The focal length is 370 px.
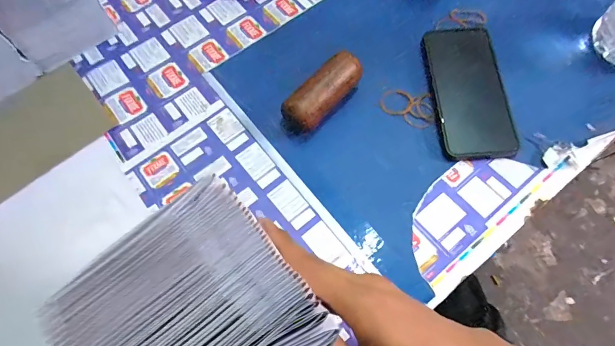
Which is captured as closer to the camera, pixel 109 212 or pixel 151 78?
pixel 109 212

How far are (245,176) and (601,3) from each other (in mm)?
486

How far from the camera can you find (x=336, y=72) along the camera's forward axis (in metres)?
0.399

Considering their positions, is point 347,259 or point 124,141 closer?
point 347,259

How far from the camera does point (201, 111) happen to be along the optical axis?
0.437 meters

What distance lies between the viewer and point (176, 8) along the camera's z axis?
499mm

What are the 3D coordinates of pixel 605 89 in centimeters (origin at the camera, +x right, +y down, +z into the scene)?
(33.5, -9.5, 42.1)

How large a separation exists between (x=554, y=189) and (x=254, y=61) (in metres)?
0.365

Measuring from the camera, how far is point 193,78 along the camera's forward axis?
455mm

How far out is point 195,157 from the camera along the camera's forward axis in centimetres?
41.3

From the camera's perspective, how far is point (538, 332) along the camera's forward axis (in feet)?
3.473

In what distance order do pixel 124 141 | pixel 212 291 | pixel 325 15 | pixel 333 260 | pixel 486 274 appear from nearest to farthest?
pixel 212 291 < pixel 333 260 < pixel 124 141 < pixel 325 15 < pixel 486 274

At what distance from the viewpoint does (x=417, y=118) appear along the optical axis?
1.376 feet

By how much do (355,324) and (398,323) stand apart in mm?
25

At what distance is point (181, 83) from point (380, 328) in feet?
1.207

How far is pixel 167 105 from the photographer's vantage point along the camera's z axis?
441 mm

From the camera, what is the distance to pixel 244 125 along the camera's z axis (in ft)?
1.398

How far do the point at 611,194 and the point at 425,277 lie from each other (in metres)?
1.176

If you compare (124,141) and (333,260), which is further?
(124,141)

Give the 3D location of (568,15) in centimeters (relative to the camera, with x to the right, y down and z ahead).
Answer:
(32.3, -19.6, 46.3)

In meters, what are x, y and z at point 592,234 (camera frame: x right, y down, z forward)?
(0.861, 0.185, 1.129)

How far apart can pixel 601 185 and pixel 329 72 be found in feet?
3.999

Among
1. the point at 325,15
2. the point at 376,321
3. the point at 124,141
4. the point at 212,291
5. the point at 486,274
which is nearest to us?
the point at 212,291
